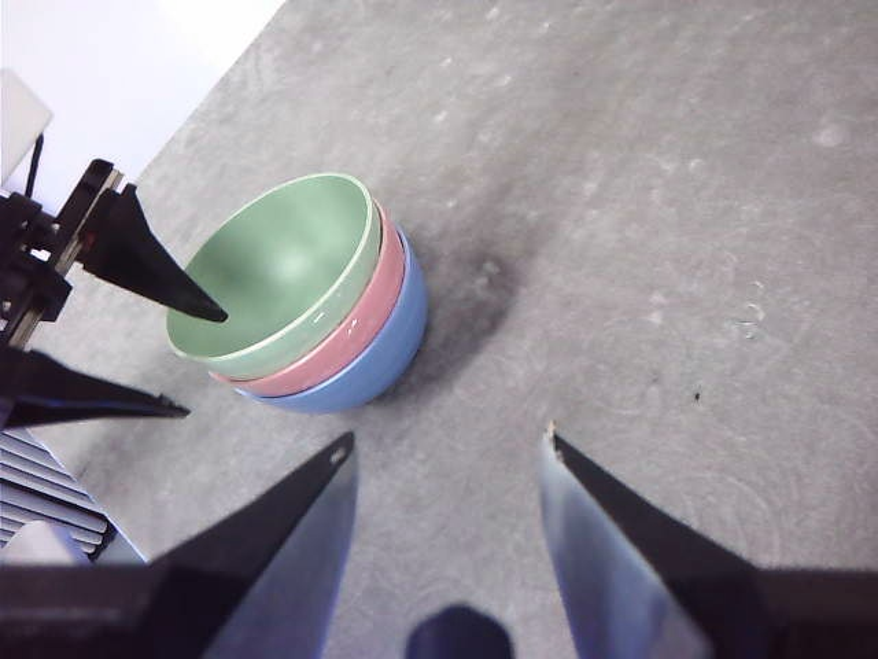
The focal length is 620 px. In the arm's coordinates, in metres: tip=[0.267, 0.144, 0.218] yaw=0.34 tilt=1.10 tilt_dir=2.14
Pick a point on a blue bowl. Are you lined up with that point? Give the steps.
Blue bowl: pixel (379, 365)
Spot straight below the gripper: (630, 651)
Gap right in the picture ≈ -0.109 m
Gap up in the picture ≈ 0.148 m
Picture right, in the arm's axes = (cos(yaw), sin(yaw)) = (cos(0.34), sin(0.34)) = (0.943, 0.333)
Picture up, in the arm's axes = (-sin(yaw), cos(yaw)) = (-0.333, 0.943)
Move = gap right × picture right + gap up × picture up = -0.109 × (0.943, 0.333) + 0.148 × (-0.333, 0.943) = (-0.152, 0.103) m
Target = tip + move = (0.267, 0.144) + (-0.152, 0.103) = (0.115, 0.247) m
Distance to move = √((-0.152)² + 0.103²) = 0.184 m
Lined up (within 0.02 m)? 0.184 ≥ 0.02, so no
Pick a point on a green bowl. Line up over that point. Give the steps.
Green bowl: pixel (275, 256)
Spot straight below the gripper: (630, 651)
Gap right in the picture ≈ -0.193 m
Gap up in the picture ≈ 0.254 m
Picture right, in the arm's axes = (cos(yaw), sin(yaw)) = (cos(0.34), sin(0.34)) = (0.943, 0.333)
Picture up, in the arm's axes = (-sin(yaw), cos(yaw)) = (-0.333, 0.943)
Move = gap right × picture right + gap up × picture up = -0.193 × (0.943, 0.333) + 0.254 × (-0.333, 0.943) = (-0.267, 0.175) m
Target = tip + move = (0.267, 0.144) + (-0.267, 0.175) = (0.000, 0.319) m
Distance to move = √((-0.267)² + 0.175²) = 0.319 m
Already lined up (within 0.02 m)? 0.319 ≥ 0.02, so no
